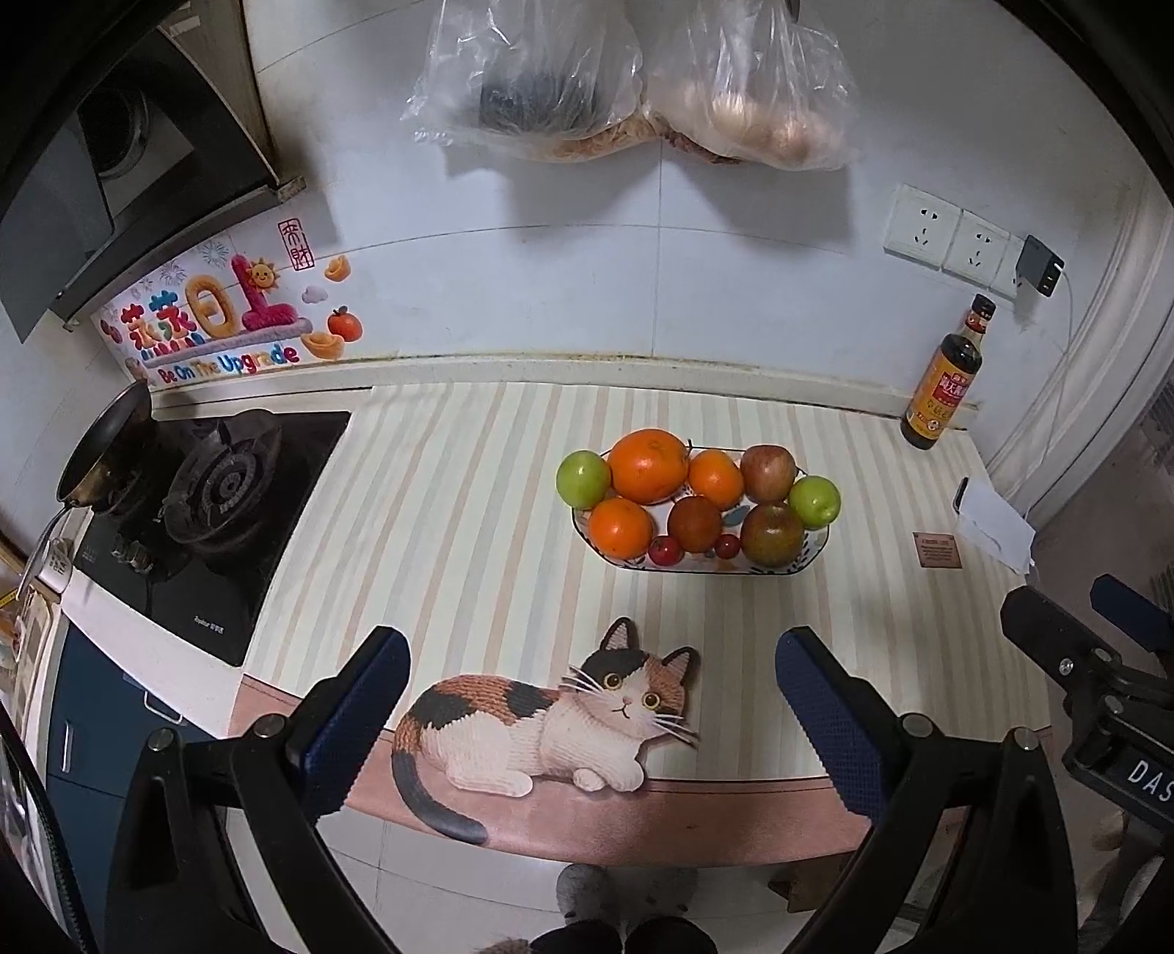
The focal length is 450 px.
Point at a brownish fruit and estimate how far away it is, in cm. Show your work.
Location: (772, 531)
Edge pixels: (772, 503), (772, 568)
Size in the image = 568 - 503 = 65 px
True size ≈ 6.1 cm
Depth = focal length * true size / size in the image = 450 * 6.1 / 65 = 42.2 cm
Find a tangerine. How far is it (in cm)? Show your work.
Location: (650, 461)
Edge pixels: (612, 474), (688, 457)
Size in the image = sqrt((688 - 612)^2 + (474 - 457)^2) = 78 px
True size ≈ 7.6 cm
Depth = focal length * true size / size in the image = 450 * 7.6 / 78 = 43.8 cm
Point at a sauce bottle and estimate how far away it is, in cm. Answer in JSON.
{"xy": [955, 362], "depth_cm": 40.5}
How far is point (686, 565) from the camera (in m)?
0.42
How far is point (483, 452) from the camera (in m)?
0.54
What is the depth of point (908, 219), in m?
0.33
